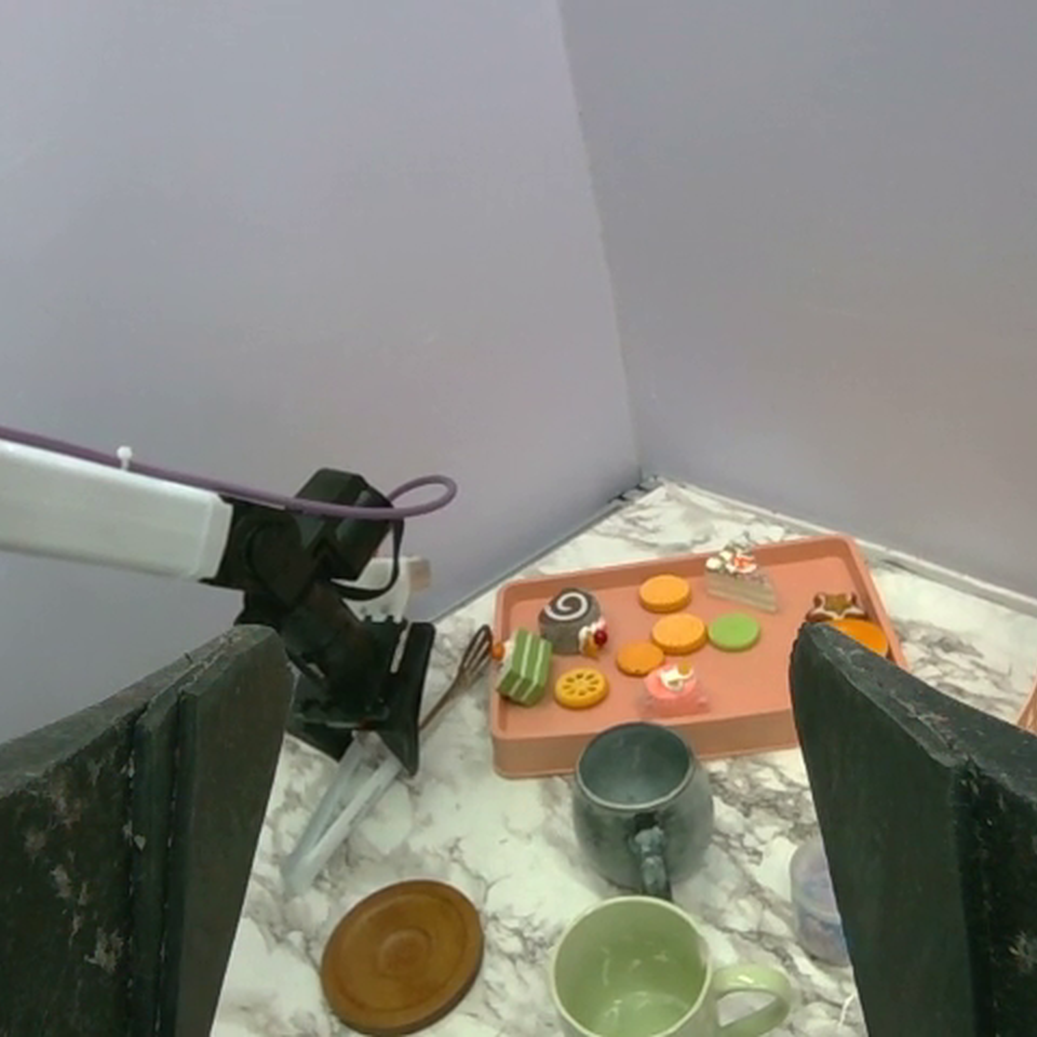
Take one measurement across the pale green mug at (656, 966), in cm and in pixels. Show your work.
True span ≈ 11.9 cm
Endpoints: (551, 966), (772, 966)
Span in the image = 772 - 551 = 221 px
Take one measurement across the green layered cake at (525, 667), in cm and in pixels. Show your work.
True span ≈ 6.1 cm
Endpoints: (517, 703), (533, 636)
Span in the image = √((533 - 517)² + (703 - 636)²) = 69 px
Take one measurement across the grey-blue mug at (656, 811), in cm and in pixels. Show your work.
True span ≈ 9.1 cm
Endpoints: (573, 811), (711, 811)
Span in the image = 711 - 573 = 138 px
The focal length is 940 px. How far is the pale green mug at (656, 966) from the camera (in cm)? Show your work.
Distance from the camera = focal length × true span / span in the image = 940 × 11.9 / 221 = 50.6 cm
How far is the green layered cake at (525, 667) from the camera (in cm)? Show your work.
Distance from the camera = focal length × true span / span in the image = 940 × 6.1 / 69 = 83.1 cm
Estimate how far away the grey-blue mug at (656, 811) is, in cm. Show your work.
Distance from the camera = focal length × true span / span in the image = 940 × 9.1 / 138 = 62.0 cm
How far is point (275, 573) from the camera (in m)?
0.597
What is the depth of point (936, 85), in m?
0.681
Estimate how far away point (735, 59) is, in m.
0.798
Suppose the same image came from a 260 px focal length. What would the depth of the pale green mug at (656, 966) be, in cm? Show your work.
Distance from the camera = focal length × true span / span in the image = 260 × 11.9 / 221 = 14.0 cm
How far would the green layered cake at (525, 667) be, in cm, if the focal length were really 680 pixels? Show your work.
Distance from the camera = focal length × true span / span in the image = 680 × 6.1 / 69 = 60.1 cm
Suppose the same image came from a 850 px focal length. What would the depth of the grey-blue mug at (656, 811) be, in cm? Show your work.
Distance from the camera = focal length × true span / span in the image = 850 × 9.1 / 138 = 56.1 cm
